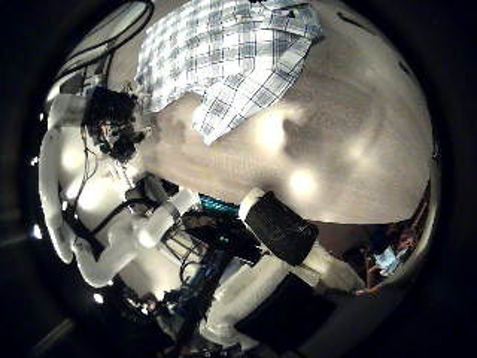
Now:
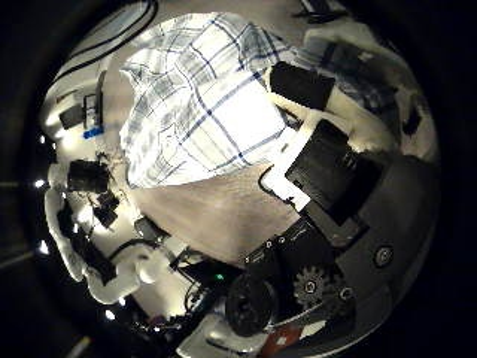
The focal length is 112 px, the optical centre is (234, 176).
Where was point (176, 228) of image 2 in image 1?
[196, 172]
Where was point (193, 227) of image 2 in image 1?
[226, 160]
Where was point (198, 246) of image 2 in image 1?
[221, 190]
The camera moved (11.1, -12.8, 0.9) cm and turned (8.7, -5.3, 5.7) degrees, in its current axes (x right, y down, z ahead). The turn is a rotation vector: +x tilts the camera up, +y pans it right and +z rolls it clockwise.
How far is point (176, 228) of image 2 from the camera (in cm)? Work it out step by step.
Same point in image 1: (196, 172)
Lens distortion: too large to triangulate
Estimated depth ≈ 33.0 cm
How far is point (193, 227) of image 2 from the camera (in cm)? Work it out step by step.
Same point in image 1: (226, 160)
Lens distortion: too large to triangulate
Estimated depth ≈ 26.3 cm
